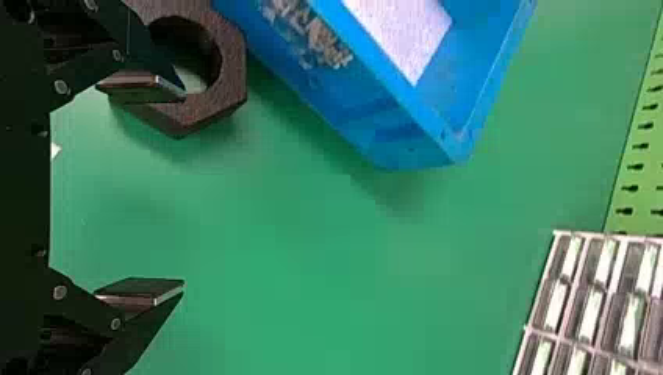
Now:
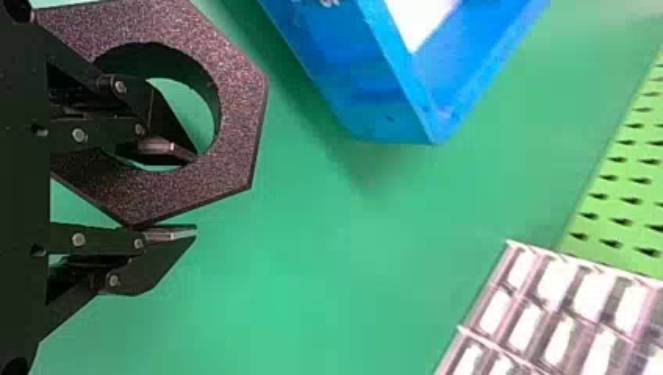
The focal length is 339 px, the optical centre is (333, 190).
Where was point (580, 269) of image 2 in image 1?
[632, 246]
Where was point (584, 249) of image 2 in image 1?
[633, 224]
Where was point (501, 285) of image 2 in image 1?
[555, 276]
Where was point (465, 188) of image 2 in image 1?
[495, 190]
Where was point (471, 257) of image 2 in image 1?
[517, 254]
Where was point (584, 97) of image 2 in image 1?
[593, 77]
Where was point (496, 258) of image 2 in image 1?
[547, 251]
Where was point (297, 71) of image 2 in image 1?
[321, 125]
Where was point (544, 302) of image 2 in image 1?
[602, 285]
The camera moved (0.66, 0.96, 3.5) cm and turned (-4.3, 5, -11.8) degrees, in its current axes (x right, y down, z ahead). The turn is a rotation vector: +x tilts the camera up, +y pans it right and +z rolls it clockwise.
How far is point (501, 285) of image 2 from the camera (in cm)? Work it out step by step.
Match in image 1: (555, 276)
Lens distortion: small
With the camera's turn undone = (555, 276) rotated by (4.3, -5, 11.8) degrees = (493, 284)
Shift in x = 493 - 501 = -8 px, too small to triangulate
Depth by eye ≈ 49.7 cm
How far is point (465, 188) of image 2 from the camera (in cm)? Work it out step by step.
Match in image 1: (495, 190)
Lens distortion: small
With the camera's turn undone = (495, 190) rotated by (4.3, -5, 11.8) degrees = (459, 194)
Shift in x = 459 - 465 = -6 px, too small to triangulate
Depth by eye ≈ 45.2 cm
